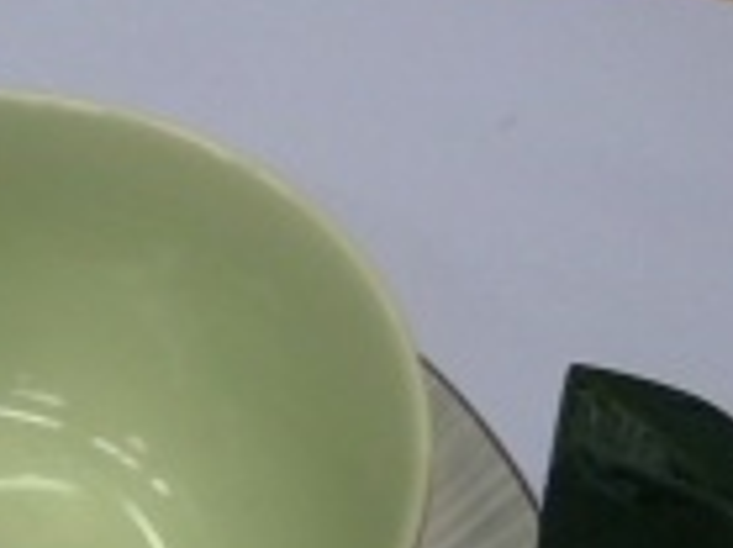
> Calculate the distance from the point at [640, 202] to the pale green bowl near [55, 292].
approx. 17.4 cm
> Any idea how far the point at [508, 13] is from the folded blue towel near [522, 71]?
I don't see the folded blue towel anywhere in the frame.
